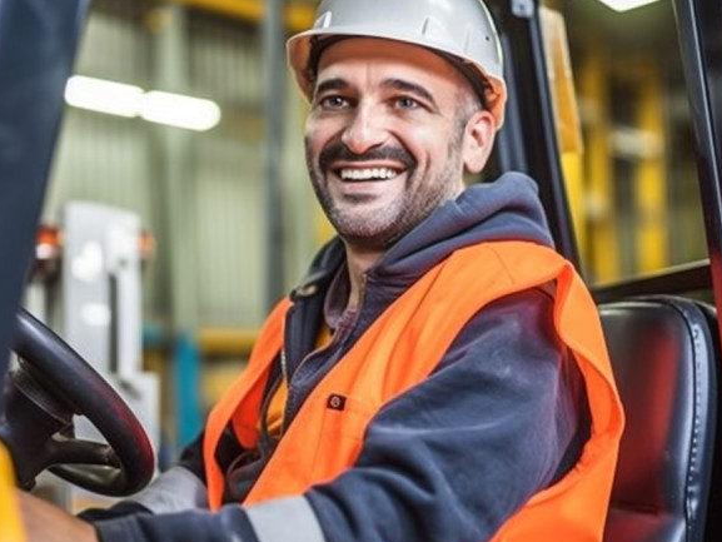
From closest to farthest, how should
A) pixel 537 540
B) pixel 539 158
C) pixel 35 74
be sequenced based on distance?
pixel 35 74, pixel 537 540, pixel 539 158

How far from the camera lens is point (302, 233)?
14.5 meters

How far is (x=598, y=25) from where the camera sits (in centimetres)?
1426

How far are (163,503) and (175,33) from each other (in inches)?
479

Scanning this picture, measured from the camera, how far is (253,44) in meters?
14.8

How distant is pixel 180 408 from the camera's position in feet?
41.4

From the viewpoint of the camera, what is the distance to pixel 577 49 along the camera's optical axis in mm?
14695

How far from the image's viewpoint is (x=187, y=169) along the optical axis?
14161 millimetres

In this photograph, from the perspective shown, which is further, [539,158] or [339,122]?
[539,158]

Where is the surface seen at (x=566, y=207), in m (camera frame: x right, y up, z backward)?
(0.41, 0.13, -2.49)

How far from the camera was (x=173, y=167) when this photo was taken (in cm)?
1400

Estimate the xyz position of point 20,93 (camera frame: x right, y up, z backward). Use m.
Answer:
(-0.30, 0.15, -1.07)

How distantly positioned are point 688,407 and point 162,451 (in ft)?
18.1

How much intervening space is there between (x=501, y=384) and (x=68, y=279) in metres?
3.02

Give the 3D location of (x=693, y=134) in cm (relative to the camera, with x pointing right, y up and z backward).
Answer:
(49, 20, -182)

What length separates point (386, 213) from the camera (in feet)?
6.46

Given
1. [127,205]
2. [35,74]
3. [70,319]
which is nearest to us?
[35,74]

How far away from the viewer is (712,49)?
179 cm

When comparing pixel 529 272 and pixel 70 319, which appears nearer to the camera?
pixel 529 272

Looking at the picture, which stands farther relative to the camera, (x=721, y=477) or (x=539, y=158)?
(x=539, y=158)

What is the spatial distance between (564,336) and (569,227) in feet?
3.00

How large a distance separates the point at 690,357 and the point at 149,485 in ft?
3.03

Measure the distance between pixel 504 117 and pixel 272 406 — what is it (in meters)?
0.81
